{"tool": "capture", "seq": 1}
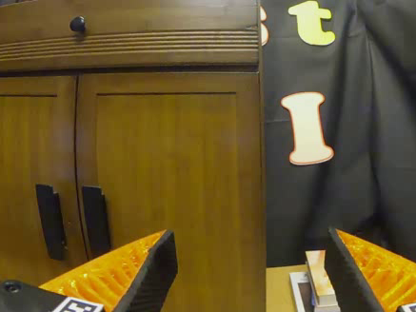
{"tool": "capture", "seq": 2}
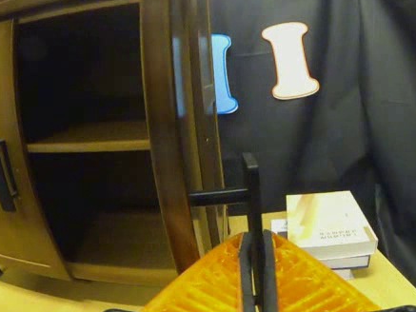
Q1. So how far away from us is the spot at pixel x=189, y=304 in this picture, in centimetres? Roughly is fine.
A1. about 9 cm

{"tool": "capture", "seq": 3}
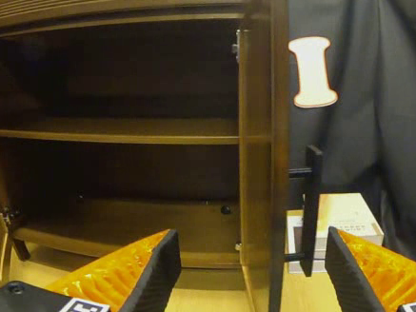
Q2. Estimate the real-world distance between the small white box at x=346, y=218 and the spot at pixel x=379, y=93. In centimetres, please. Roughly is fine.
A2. about 66 cm

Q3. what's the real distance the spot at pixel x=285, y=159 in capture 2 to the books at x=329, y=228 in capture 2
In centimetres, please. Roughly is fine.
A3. about 56 cm

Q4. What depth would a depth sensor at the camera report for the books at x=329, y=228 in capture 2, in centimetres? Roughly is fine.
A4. about 59 cm

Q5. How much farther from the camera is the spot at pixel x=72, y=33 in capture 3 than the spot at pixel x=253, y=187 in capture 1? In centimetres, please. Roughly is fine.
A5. 10 cm

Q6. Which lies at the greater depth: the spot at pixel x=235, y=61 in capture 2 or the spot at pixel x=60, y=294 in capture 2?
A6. the spot at pixel x=235, y=61 in capture 2

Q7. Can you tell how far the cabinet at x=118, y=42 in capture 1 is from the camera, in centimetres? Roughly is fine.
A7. about 42 cm

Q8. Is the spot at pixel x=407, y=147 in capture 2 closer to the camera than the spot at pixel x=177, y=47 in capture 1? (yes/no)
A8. no

